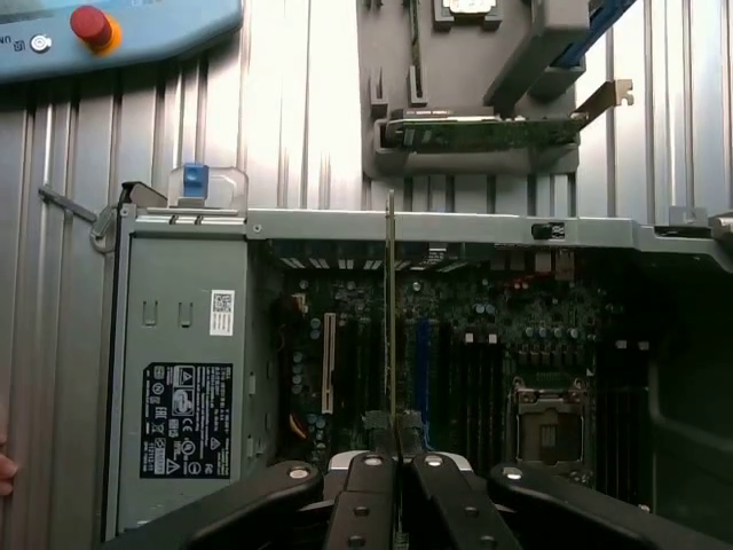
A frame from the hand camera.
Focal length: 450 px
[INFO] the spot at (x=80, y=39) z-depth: 38.4 cm
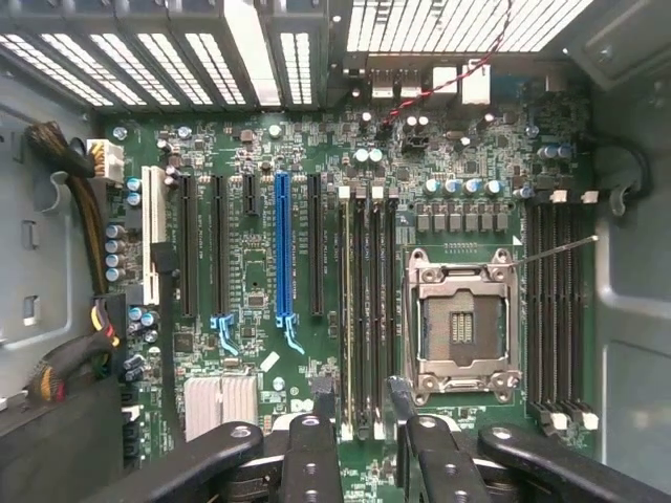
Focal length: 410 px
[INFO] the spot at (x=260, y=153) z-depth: 26.9 cm
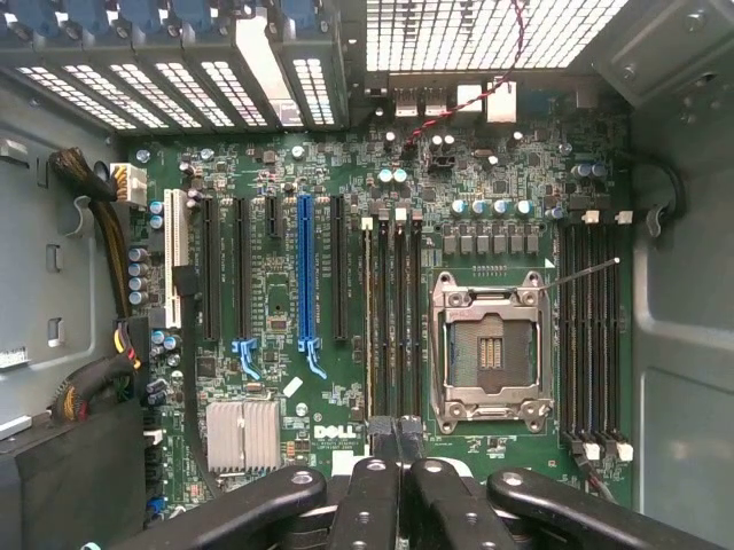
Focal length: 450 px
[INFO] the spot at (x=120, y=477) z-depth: 24.2 cm
